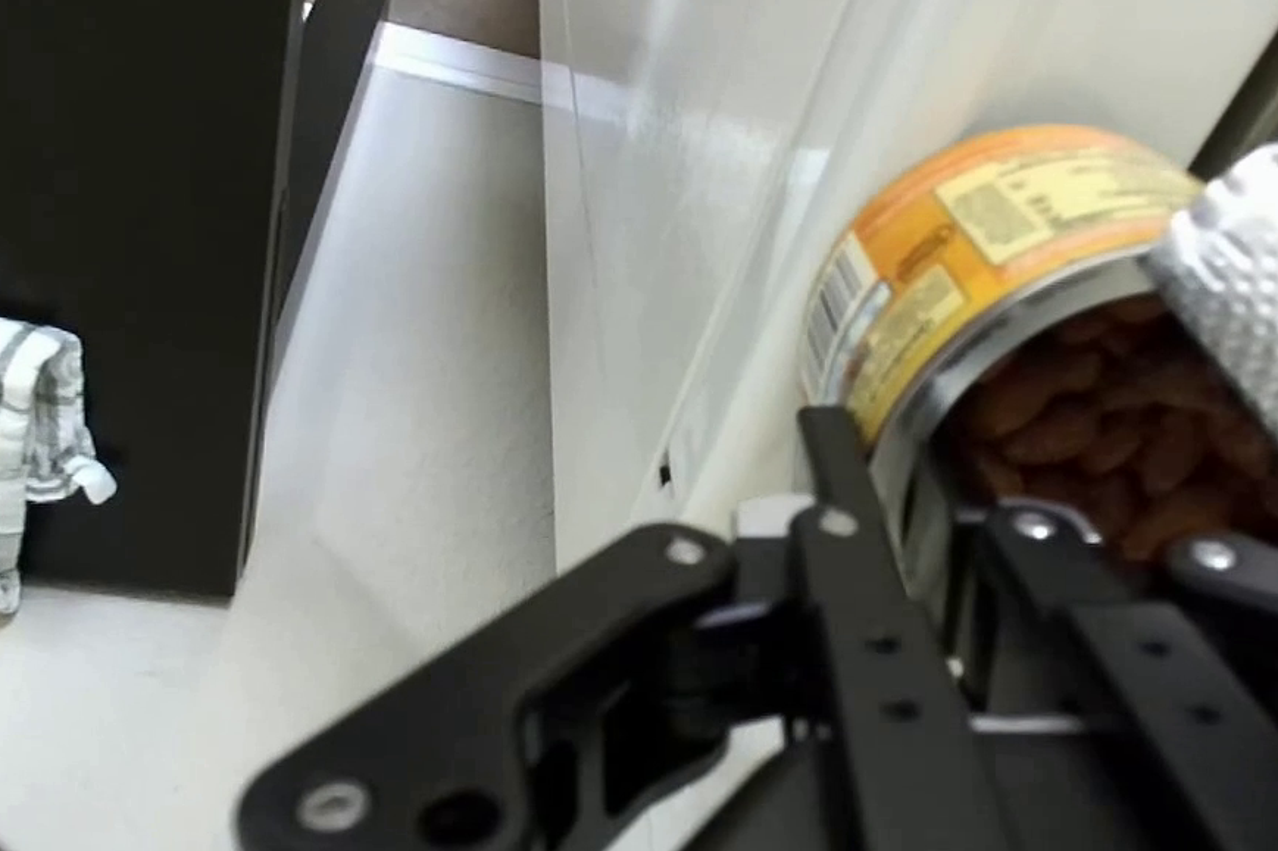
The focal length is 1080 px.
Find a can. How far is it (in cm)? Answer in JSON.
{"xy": [996, 243], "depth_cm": 15.7}
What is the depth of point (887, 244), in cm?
17.6
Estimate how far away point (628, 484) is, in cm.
31.2
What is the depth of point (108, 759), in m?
0.429
